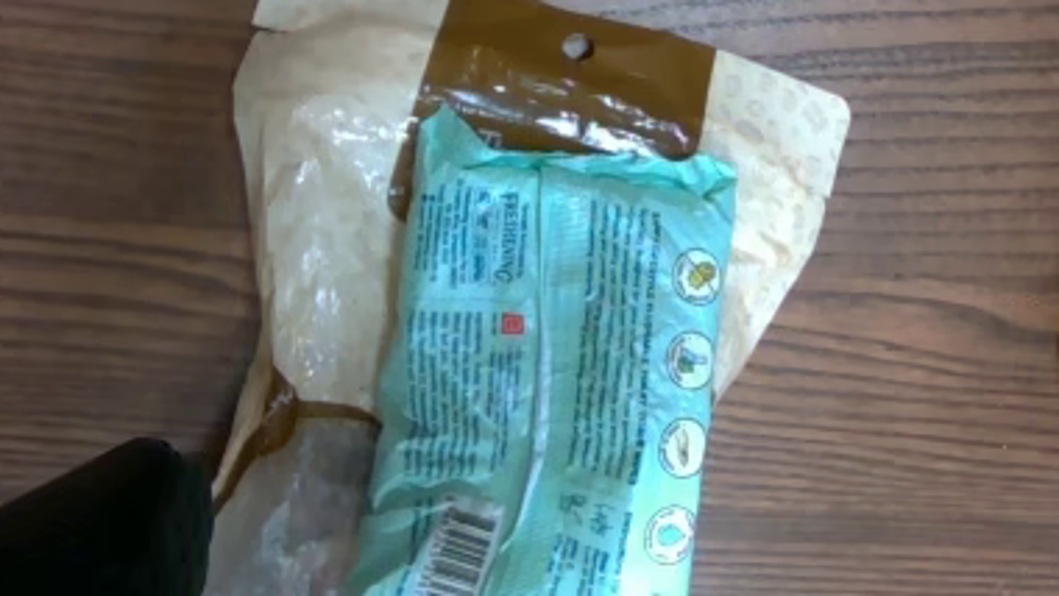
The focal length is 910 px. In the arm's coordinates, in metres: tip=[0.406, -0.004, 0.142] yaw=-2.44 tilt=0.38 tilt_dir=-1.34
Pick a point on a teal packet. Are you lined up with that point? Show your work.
Teal packet: pixel (561, 271)
Going straight down, the gripper lands at: (539, 269)
Offset right in the picture ≈ 0.005 m
Offset up in the picture ≈ 0.000 m
Picture right, in the arm's axes = (cos(yaw), sin(yaw)) = (cos(-2.44), sin(-2.44)) = (-0.764, -0.645)
Picture up, in the arm's axes = (-sin(yaw), cos(yaw)) = (0.645, -0.764)
Move = offset right * picture right + offset up * picture up = 0.005 * (-0.764, -0.645) + 0.000 * (0.645, -0.764) = (-0.004, -0.003) m
New position = tip + move = (0.406, -0.004) + (-0.004, -0.003) = (0.402, -0.007) m
Length of the move = sqrt((-0.004)^2 + (-0.003)^2) = 0.005 m
Lined up (within 0.02 m)? 0.005 < 0.02, so yes
